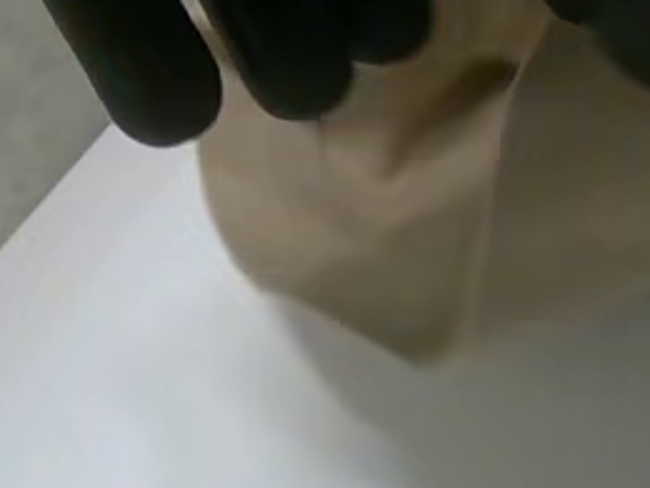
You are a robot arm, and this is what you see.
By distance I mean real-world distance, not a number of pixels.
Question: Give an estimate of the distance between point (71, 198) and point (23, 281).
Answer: 5.6 cm

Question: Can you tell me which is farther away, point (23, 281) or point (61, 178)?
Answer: point (61, 178)

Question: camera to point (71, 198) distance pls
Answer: 50.8 cm

